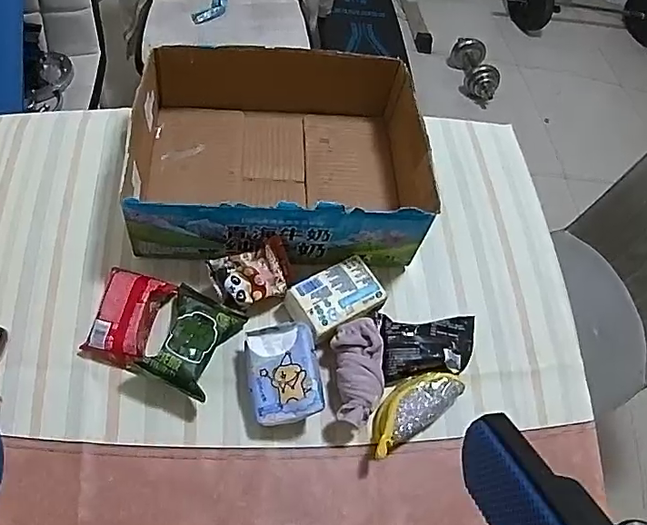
**Find the depth of the spot at [243, 248].**
The spot at [243, 248] sits about 56.9 cm away.

**Please report the distance between the lens and the spot at [253, 10].**
125.6 cm or so.

**How far does the camera sit from the spot at [562, 134]?**
Looks like 180.4 cm.

**Give me the depth of the spot at [534, 214].**
Around 70.8 cm.

**Work out how far the spot at [488, 491] is from the camera's viewpoint.**
I'd estimate 10.3 cm.

**For this image, determine the depth of the spot at [624, 394].**
91.4 cm from the camera.

**depth from camera for the spot at [97, 312]**
It's about 53.0 cm away.

**Measure the straight-line distance from the spot at [253, 10] to the spot at [624, 394].**
118.3 cm

